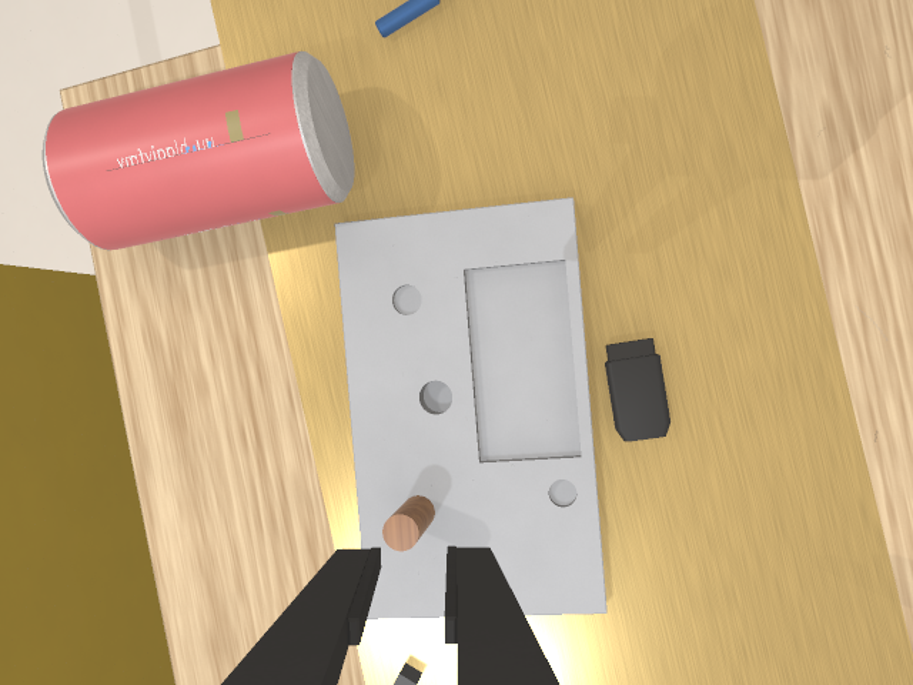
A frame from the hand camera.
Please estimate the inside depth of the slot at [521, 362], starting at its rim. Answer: around 0.6 cm
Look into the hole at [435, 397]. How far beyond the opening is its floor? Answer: around 1.0 cm
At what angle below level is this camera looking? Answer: around 81°
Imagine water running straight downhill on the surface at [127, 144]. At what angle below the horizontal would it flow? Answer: around 1°
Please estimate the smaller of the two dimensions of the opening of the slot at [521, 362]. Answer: around 4.7 cm
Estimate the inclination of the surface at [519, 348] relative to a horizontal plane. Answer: around 0°
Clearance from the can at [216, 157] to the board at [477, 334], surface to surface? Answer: around 1.0 cm
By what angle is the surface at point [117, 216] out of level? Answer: around 49°
